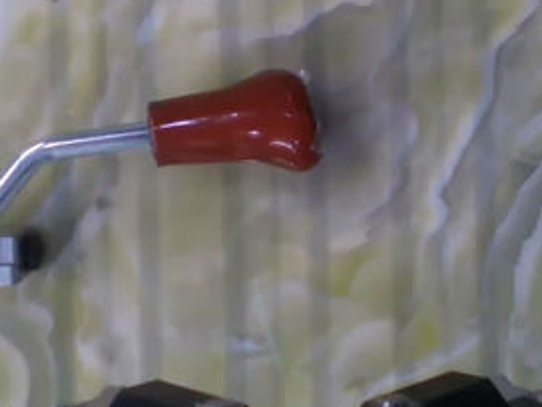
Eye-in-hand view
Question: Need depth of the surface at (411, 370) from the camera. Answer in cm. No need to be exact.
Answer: 43 centimeters

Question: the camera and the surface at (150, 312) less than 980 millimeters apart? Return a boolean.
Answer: true

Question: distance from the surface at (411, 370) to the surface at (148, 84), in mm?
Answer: 183 millimeters

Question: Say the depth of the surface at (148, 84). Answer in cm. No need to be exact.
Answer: 43 centimeters

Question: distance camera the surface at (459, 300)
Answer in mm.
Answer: 427 millimeters

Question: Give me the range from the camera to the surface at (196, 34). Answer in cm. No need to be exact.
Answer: 42 centimeters

